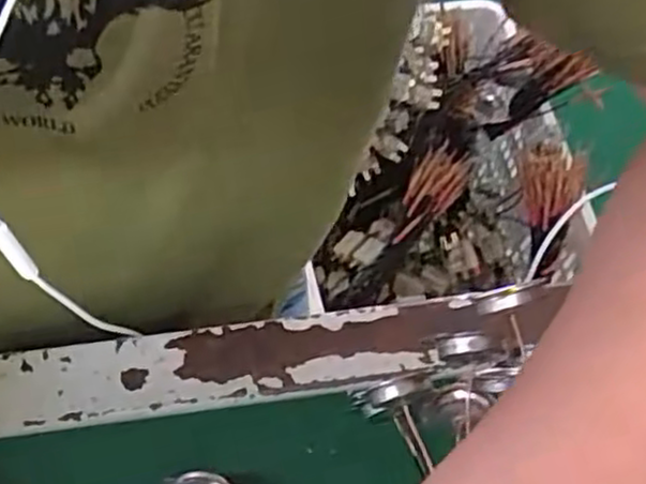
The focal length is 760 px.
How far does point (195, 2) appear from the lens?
0.245 metres

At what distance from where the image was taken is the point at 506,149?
1073mm

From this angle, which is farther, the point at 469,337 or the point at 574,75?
the point at 574,75

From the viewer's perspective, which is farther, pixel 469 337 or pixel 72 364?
pixel 72 364

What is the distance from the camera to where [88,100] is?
0.896ft

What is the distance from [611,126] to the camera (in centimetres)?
90.8

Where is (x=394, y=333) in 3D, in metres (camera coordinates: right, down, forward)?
(0.033, 0.045, 0.367)

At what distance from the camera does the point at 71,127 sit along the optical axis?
284 mm

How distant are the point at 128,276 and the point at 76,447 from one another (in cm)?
8.5

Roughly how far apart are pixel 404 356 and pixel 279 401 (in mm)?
63

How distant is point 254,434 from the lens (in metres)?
0.335

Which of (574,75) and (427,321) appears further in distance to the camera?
(574,75)

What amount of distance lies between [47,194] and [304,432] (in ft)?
0.496

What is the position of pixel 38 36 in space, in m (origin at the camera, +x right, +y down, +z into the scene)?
(-0.088, -0.062, 0.240)

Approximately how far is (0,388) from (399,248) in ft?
2.103

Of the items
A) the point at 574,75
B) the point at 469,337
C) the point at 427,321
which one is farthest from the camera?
the point at 574,75

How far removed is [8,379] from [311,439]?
14.0 cm

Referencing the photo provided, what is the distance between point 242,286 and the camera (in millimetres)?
408

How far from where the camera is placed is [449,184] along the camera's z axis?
91.6cm

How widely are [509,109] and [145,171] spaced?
747mm

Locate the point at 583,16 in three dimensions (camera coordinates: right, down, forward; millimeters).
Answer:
(83, -70, 270)

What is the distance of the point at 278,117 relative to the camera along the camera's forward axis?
323 millimetres

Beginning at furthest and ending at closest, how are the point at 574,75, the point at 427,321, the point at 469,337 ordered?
the point at 574,75 → the point at 427,321 → the point at 469,337
